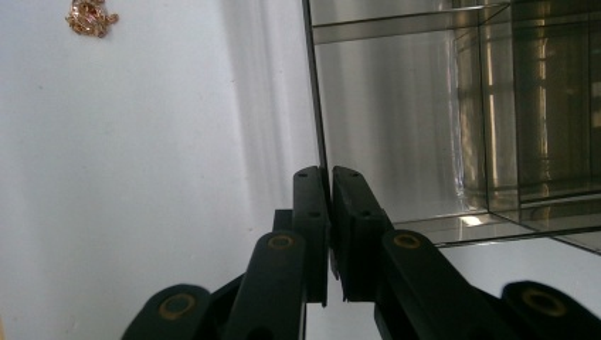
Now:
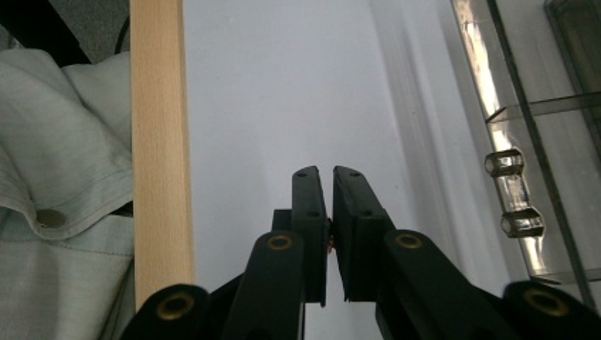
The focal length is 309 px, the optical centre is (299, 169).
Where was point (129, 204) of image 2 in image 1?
out of view
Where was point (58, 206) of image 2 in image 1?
out of view
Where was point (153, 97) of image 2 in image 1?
out of view
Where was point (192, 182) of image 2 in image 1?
out of view
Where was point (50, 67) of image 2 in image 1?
out of view
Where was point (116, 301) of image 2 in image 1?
out of view
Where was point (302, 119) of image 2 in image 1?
out of view
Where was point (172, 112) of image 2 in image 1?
out of view
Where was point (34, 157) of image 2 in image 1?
out of view
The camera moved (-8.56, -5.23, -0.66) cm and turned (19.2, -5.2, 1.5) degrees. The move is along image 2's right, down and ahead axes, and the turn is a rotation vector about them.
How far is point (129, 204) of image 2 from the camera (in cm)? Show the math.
Match in image 1: out of view, so can't triangulate
Estimated depth ≈ 21.0 cm
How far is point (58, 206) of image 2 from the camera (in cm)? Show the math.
Match in image 1: out of view, so can't triangulate
Estimated depth ≈ 19.8 cm
